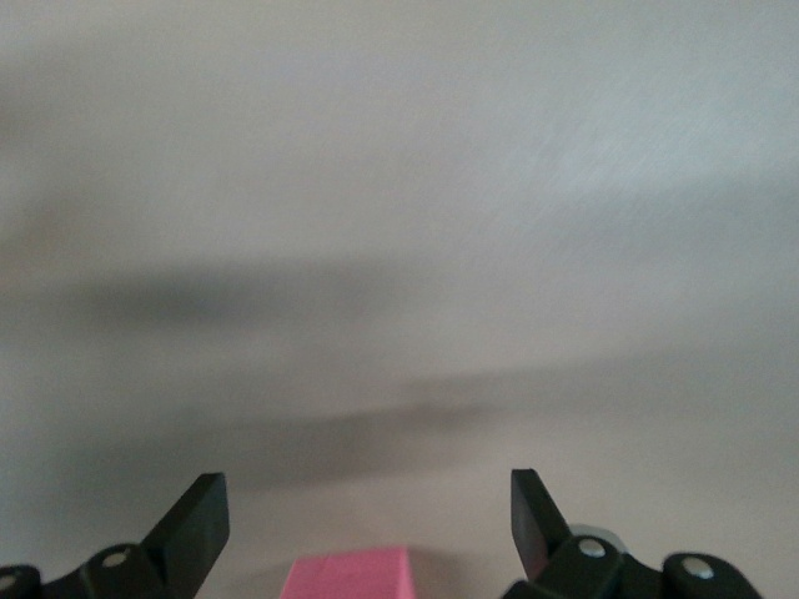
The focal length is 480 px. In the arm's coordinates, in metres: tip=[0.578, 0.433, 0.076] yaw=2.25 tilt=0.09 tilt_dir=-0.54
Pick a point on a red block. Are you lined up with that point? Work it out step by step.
Red block: at (347, 574)
Spot straight below the gripper: (391, 398)
Offset right in the picture ≈ -0.024 m
Offset up in the picture ≈ -0.091 m
Picture right, in the arm's axes = (cos(yaw), sin(yaw)) = (cos(2.25), sin(2.25)) = (-0.628, 0.778)
Picture up, in the arm's axes = (-sin(yaw), cos(yaw)) = (-0.778, -0.628)
Move = offset right × picture right + offset up × picture up = -0.024 × (-0.628, 0.778) + (-0.091) × (-0.778, -0.628) = (0.086, 0.038) m
Goal = tip + move = (0.578, 0.433) + (0.086, 0.038) = (0.664, 0.471) m
Distance to move = √(0.086² + 0.038²) = 0.094 m
Lined up (within 0.02 m)? 0.094 ≥ 0.02, so no
